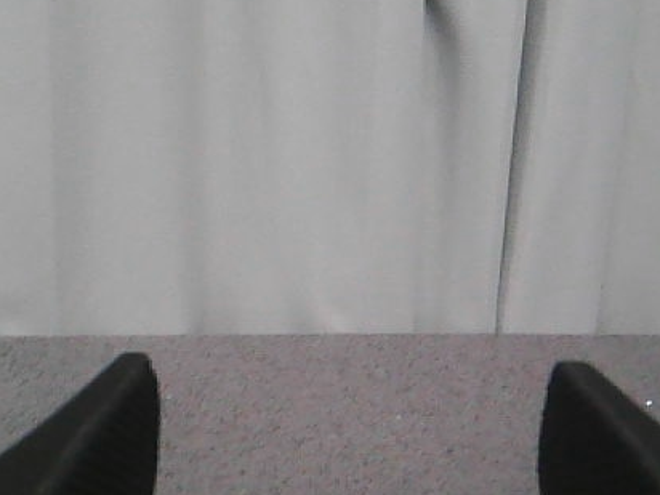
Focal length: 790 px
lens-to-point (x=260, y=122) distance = 0.579 m
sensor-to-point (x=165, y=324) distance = 0.632 m
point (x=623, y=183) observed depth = 0.671 m
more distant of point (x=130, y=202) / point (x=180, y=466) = point (x=130, y=202)
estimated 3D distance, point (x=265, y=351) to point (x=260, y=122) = 0.178 m
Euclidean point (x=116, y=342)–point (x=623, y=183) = 0.438 m
